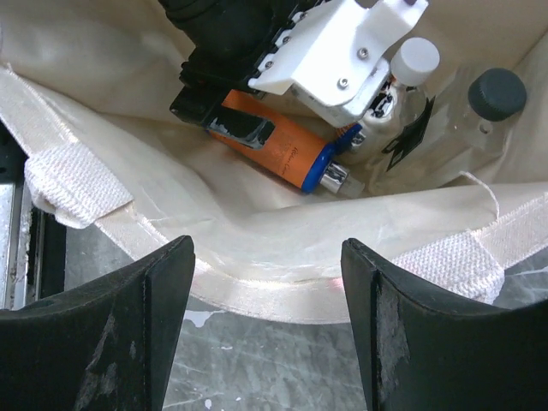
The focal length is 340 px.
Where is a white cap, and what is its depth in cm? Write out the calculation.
Position in the image: (415, 60)
Edges: (399, 48), (430, 74)
Size in the image = √((430 - 399)² + (74 - 48)²) = 40 px
Physical size ≈ 2.9 cm
Distance = focal length × physical size / size in the image = 340 × 2.9 / 40 = 24.6 cm
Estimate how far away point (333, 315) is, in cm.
15.0
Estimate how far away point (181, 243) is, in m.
0.13
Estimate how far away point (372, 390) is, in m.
0.10
